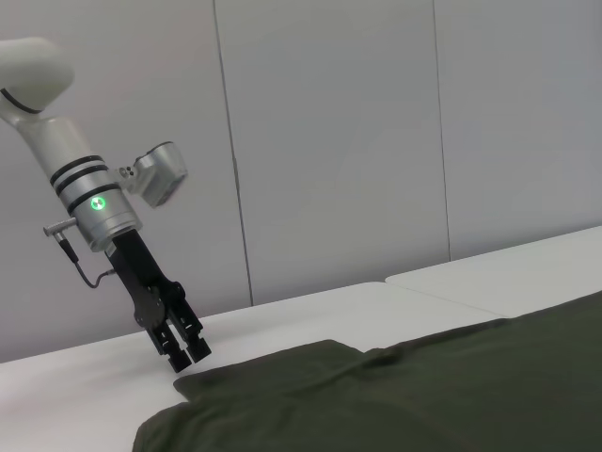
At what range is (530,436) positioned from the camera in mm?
414

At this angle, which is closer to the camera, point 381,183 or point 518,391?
point 518,391

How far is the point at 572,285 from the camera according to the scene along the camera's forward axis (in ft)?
2.58

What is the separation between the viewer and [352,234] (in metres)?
0.98

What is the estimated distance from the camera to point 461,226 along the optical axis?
1.06m

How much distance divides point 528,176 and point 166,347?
2.655 feet

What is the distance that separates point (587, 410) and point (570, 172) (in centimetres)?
81.1

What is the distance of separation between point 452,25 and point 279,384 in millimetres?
750

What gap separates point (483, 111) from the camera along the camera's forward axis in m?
1.06

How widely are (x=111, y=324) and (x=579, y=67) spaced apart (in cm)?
98.1

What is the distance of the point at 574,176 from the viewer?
1151 millimetres

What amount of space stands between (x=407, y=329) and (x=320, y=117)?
407mm

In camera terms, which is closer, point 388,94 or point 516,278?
point 516,278

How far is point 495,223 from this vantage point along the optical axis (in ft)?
3.59

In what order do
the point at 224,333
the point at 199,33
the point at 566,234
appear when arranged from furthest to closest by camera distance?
1. the point at 566,234
2. the point at 199,33
3. the point at 224,333

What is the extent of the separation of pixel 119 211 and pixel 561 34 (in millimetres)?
929

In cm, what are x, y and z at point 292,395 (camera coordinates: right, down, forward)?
(-1.3, 15.2, 51.8)

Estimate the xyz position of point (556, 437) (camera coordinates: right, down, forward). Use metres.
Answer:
(0.177, 0.149, 0.407)

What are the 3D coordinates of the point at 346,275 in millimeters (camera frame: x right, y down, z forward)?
(69, 82, 978)

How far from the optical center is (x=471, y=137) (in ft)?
3.46

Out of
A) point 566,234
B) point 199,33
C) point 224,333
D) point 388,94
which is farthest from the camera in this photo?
point 566,234

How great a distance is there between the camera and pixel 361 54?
95.3cm
